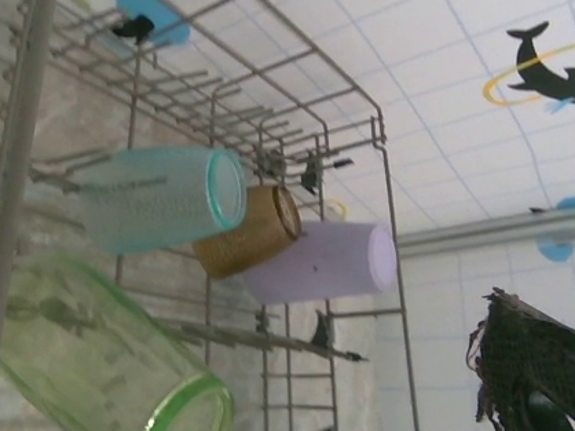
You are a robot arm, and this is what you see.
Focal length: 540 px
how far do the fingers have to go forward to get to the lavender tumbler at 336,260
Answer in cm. Close to 29.6 cm.
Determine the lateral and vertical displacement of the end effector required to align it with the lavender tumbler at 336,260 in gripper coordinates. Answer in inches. Go 3.9 in to the right and 9.1 in down.
